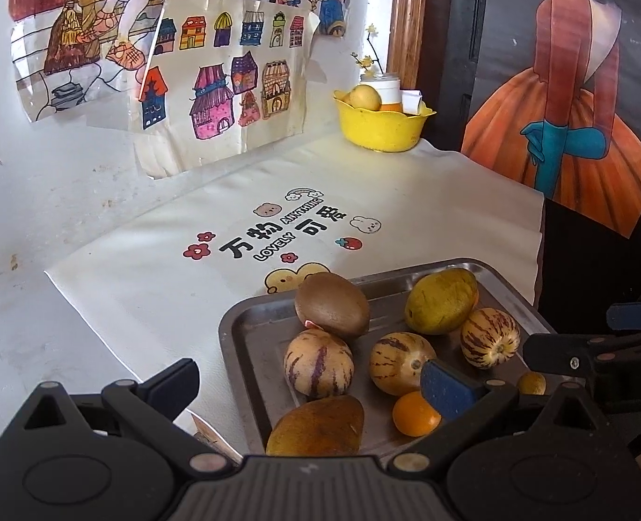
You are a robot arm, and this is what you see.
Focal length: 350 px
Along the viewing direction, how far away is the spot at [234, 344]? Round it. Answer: 26 cm.
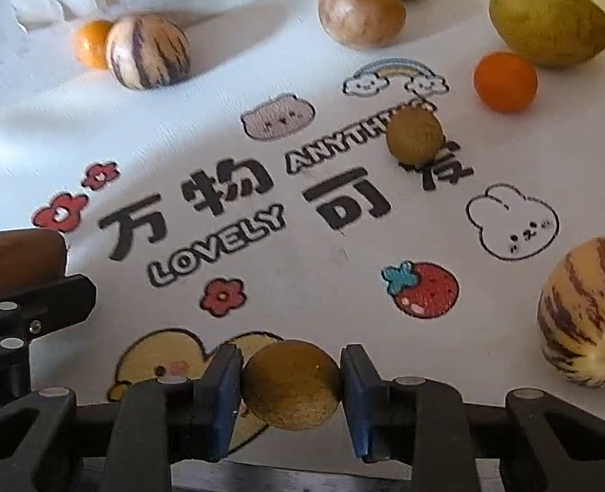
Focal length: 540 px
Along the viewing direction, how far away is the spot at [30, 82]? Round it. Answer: 33 cm.
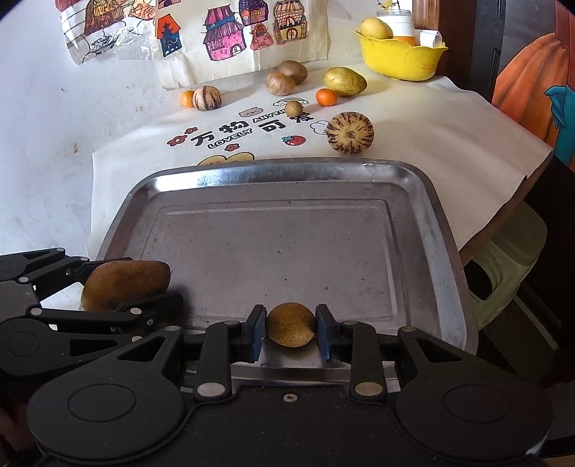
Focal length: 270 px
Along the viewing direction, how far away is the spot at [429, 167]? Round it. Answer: 27 cm.
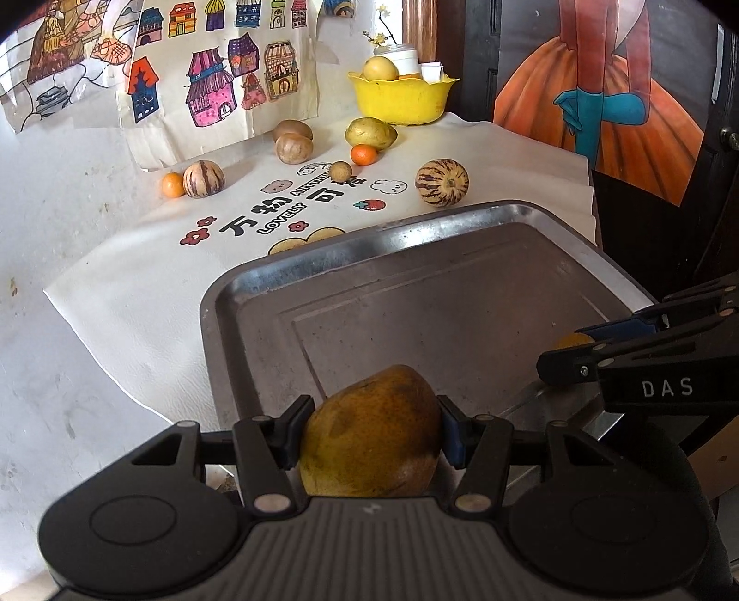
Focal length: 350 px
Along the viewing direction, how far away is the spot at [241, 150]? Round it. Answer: 44 cm.
